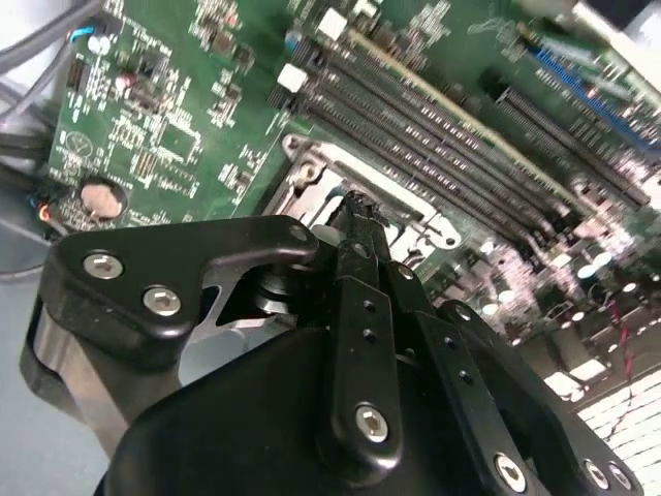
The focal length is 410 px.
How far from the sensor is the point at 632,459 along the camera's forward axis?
0.197m

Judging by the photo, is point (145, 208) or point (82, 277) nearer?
point (82, 277)

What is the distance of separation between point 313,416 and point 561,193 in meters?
0.169

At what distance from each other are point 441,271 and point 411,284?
0.108 meters

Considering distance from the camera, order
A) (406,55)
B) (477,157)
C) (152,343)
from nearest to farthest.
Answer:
(152,343)
(406,55)
(477,157)

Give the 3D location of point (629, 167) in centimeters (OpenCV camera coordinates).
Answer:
(13.5, -3.5, 18.1)

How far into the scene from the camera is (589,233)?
0.201m

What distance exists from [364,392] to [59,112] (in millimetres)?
193

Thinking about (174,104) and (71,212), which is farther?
(71,212)

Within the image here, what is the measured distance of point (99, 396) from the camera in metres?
0.064

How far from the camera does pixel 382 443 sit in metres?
0.060

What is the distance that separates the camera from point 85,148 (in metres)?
0.194

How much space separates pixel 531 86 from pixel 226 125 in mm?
130

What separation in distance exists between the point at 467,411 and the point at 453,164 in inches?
5.31

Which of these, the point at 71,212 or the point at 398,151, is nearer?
the point at 398,151

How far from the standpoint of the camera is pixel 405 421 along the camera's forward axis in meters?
0.075

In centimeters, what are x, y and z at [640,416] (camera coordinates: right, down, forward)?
(15.6, 8.5, 20.2)

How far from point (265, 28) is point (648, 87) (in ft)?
0.418

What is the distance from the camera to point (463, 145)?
17.9 cm

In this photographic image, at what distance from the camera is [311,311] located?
0.362 ft

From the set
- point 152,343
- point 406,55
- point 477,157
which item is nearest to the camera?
point 152,343

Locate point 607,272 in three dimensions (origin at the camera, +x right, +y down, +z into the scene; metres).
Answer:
(0.149, 0.014, 0.216)

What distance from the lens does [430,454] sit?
2.75 inches
